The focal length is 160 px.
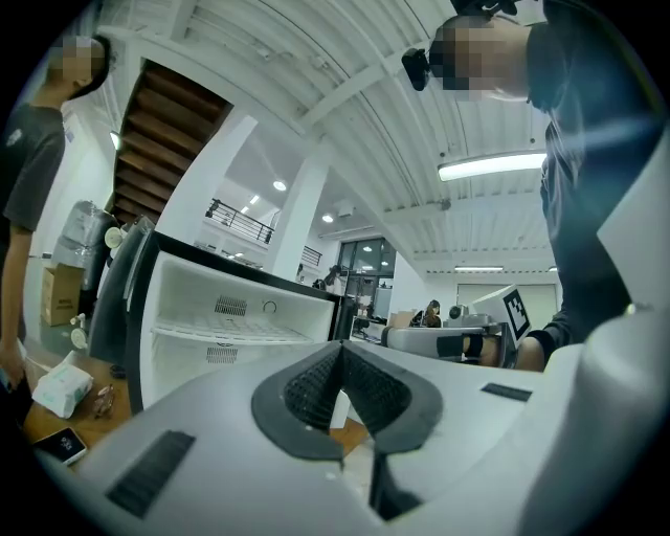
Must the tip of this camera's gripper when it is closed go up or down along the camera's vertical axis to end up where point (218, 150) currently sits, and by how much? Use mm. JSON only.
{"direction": "up", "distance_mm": 1058}

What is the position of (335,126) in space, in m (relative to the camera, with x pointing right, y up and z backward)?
(-0.023, 1.499, -1.368)

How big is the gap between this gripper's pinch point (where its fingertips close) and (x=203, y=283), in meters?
0.425

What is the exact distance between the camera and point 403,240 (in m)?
3.312

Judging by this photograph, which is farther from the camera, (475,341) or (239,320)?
(239,320)

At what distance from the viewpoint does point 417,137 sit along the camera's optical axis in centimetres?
127.5

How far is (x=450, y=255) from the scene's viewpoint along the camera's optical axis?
3.395 m

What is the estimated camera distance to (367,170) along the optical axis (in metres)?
1.898

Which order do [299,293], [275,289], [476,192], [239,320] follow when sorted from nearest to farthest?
[275,289]
[299,293]
[239,320]
[476,192]

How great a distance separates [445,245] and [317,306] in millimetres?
3783

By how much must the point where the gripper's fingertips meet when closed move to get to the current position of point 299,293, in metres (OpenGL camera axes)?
(-0.091, -0.008, -0.228)

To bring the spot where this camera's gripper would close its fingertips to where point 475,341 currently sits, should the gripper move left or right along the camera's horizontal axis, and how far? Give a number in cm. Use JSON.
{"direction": "right", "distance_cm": 13.6}

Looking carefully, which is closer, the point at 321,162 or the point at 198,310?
the point at 198,310

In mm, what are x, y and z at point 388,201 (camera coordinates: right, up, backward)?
(836, 1052, -2411)

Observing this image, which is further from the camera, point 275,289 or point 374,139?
point 374,139

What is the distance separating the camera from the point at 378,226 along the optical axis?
8.978ft

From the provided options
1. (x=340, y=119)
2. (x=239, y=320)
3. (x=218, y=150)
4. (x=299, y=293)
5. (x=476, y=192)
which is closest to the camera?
(x=299, y=293)

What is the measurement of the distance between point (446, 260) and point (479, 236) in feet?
3.615

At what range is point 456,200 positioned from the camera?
1897 millimetres

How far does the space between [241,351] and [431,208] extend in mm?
2704

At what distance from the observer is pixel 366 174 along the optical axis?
1.971m

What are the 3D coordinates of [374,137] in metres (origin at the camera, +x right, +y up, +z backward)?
(0.398, 1.398, -1.422)

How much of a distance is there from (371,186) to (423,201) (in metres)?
0.847

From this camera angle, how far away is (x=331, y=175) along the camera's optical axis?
179.9cm

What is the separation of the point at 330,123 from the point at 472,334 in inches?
79.19

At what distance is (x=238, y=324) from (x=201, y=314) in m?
0.103

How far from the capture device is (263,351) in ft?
1.513
